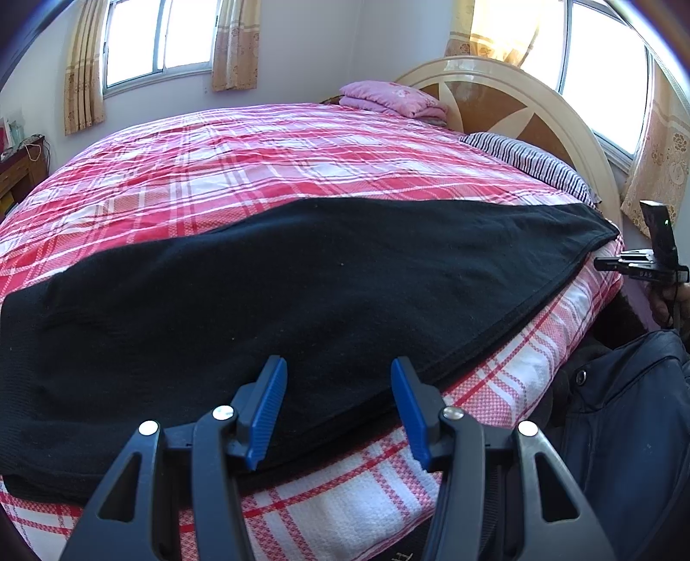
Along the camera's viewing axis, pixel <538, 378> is 150 mm out.
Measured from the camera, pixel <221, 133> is 488 mm away.
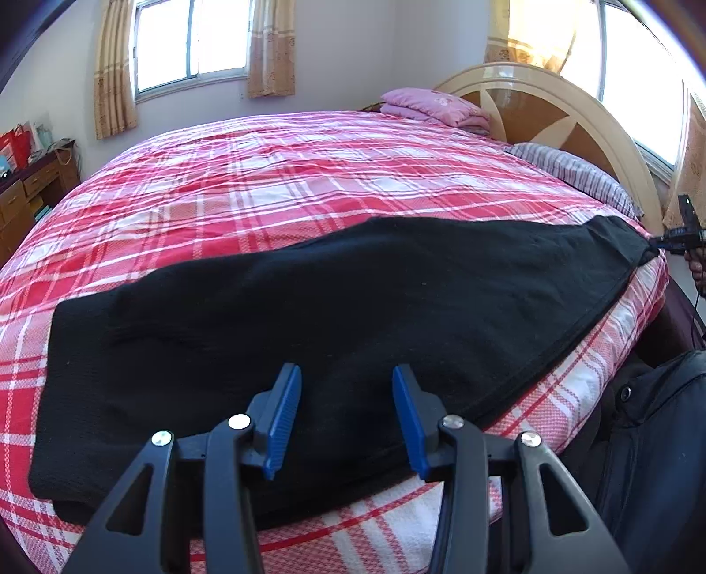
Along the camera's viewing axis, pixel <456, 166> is 473 mm out.
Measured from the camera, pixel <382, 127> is 807 mm away.
